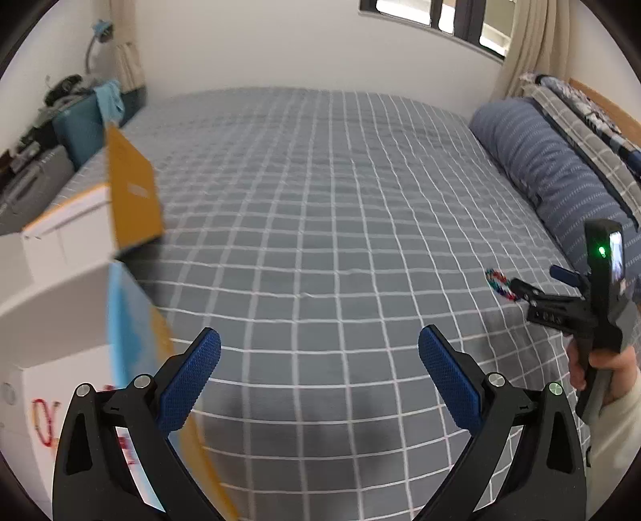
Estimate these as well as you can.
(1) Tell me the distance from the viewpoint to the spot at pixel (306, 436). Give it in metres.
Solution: Its depth is about 0.185 m.
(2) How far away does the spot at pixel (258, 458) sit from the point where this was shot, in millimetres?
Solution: It's roughly 165 mm from the lens.
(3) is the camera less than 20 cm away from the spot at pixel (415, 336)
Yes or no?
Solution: no
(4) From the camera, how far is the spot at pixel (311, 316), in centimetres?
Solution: Maybe 26.6 cm.
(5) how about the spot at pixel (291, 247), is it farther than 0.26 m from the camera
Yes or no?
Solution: yes
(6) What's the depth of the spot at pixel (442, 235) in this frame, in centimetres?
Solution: I'd estimate 38.8 cm.
